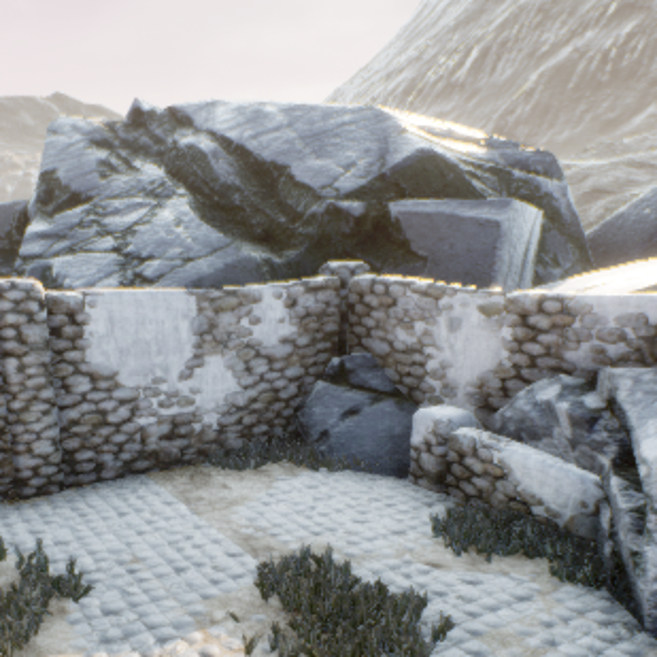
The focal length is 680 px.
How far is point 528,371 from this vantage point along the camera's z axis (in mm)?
10282

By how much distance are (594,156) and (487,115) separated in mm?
33058

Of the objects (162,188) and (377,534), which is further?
(162,188)

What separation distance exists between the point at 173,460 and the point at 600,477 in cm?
646

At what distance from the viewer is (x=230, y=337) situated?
11.7 metres

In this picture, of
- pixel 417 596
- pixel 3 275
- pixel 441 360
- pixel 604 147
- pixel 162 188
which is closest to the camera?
pixel 417 596

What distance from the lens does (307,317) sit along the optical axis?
41.2 feet

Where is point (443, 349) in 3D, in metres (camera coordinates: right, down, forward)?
(1.76, 0.43, 11.39)

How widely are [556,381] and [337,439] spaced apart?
3.69 metres

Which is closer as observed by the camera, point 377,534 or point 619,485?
point 619,485

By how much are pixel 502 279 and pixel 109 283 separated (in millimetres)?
7936

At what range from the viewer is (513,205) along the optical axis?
14544 millimetres

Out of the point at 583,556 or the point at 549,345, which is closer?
the point at 583,556

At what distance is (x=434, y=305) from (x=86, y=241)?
335 inches

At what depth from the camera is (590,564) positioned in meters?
7.68

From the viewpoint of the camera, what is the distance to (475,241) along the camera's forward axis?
47.0 feet

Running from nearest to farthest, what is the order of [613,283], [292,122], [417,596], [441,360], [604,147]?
[417,596] → [441,360] → [613,283] → [292,122] → [604,147]

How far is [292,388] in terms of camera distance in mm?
12548

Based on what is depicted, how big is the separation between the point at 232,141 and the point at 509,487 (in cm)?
1213

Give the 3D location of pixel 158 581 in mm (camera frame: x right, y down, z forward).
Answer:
(-1961, 2918, 7315)

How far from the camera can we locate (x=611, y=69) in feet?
257

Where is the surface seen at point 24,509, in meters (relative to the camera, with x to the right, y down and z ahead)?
(-4.49, 2.63, 9.24)

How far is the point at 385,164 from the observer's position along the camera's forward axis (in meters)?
16.6
